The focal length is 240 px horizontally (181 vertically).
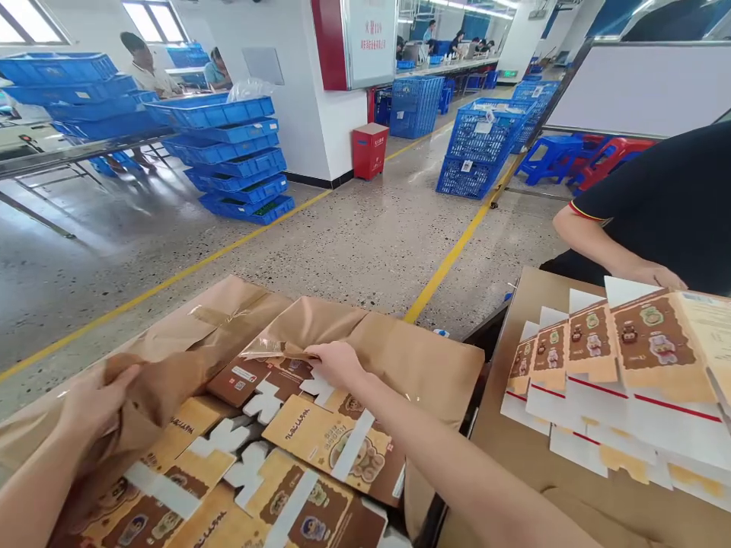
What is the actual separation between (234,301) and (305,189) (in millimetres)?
1791

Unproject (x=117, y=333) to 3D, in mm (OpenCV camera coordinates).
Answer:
(-1424, 455, 1374)

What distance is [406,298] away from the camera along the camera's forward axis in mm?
1374

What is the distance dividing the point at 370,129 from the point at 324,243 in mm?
1350

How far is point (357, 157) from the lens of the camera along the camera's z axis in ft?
7.101

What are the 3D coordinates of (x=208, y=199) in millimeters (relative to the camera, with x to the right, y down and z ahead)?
(-1189, -743, 1812)

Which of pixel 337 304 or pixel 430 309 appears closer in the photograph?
pixel 337 304

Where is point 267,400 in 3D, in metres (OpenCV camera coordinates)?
(-0.151, 0.256, 0.363)

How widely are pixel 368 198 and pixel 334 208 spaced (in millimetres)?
379

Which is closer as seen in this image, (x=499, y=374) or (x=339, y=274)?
(x=499, y=374)

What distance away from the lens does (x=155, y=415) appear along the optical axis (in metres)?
0.325

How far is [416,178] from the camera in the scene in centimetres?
251.8

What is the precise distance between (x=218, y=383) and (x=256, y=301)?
0.325m

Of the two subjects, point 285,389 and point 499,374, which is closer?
point 285,389

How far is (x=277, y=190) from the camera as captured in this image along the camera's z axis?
5.991ft

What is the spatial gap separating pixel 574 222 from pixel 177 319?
1163mm

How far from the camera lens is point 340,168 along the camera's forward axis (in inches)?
84.90

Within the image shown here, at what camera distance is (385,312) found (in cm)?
130.9

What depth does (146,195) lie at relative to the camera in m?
2.478

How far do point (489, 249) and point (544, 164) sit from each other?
159.3 cm

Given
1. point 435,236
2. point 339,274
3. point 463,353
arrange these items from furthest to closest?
point 435,236
point 339,274
point 463,353

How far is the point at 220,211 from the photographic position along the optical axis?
1.847 meters

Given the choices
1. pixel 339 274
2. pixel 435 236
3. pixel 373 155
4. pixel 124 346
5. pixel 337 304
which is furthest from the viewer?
pixel 373 155
